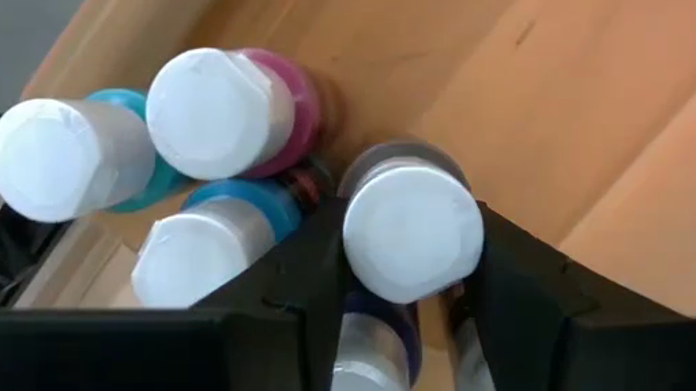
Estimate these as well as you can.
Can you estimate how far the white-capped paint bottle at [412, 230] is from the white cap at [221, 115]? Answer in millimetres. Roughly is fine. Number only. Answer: 43
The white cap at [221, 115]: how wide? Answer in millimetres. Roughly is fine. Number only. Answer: 28
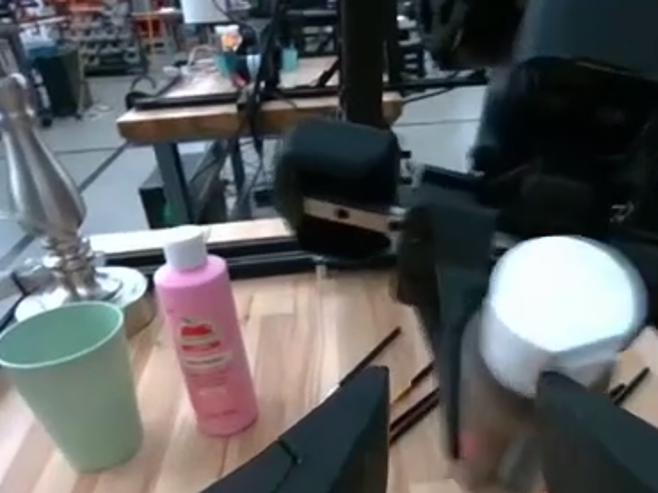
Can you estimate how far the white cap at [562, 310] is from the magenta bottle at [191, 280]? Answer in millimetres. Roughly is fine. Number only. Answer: 336
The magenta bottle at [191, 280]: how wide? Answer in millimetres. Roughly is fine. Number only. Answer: 48
